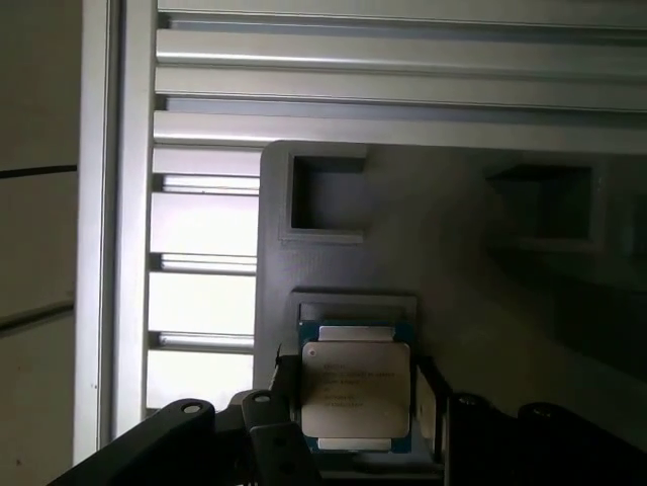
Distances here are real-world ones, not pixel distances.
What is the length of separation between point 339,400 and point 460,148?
0.418ft

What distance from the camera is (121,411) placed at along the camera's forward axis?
0.202 meters

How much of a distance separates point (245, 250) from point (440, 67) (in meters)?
0.132

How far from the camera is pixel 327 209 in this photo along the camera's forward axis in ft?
0.626

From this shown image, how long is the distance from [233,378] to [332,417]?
0.223 feet

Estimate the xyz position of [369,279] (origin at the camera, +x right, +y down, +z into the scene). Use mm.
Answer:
(21, 15, 191)

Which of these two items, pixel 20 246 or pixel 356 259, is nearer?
pixel 356 259

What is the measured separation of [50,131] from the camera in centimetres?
100.2

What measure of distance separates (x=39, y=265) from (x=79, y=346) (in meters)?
1.016

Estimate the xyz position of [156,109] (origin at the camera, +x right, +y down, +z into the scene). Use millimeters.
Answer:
(-84, -69, 198)

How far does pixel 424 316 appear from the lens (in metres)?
0.192

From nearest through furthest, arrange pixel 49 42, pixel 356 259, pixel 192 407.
1. pixel 192 407
2. pixel 356 259
3. pixel 49 42

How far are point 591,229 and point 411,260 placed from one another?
74 mm

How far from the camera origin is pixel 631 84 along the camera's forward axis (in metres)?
0.194

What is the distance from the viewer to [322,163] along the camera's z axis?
16.9cm

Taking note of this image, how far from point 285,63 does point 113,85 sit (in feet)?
0.283

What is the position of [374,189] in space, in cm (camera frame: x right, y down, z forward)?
(2.4, -2.8, 19.1)

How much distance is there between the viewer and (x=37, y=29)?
997mm

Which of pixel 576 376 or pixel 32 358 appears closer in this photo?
pixel 576 376

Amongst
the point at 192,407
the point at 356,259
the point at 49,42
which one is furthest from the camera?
the point at 49,42

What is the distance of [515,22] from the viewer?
0.193 metres

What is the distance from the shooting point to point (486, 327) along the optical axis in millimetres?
192

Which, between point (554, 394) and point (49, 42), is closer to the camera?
point (554, 394)
